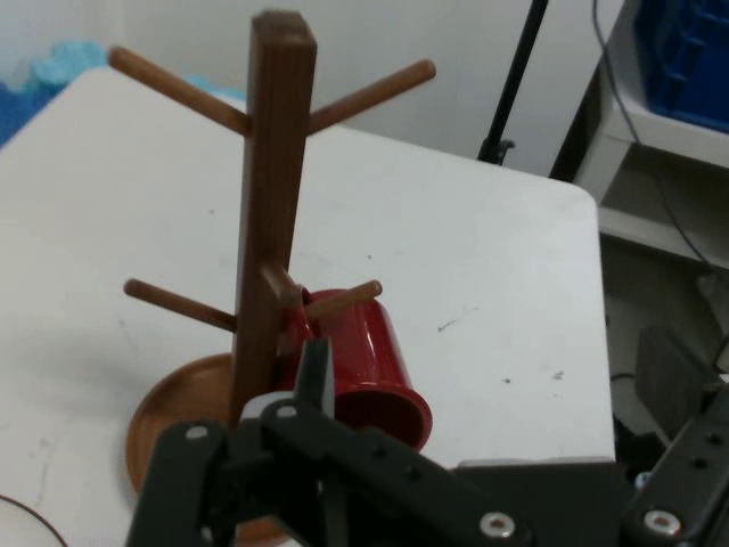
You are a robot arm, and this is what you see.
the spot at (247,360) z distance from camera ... 38.4 centimetres
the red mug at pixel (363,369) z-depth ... 38.3 centimetres
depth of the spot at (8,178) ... 63.0 centimetres
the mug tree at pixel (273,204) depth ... 31.1 centimetres
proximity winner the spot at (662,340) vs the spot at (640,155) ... the spot at (662,340)
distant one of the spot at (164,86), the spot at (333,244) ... the spot at (333,244)
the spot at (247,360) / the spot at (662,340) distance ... 25.6 centimetres
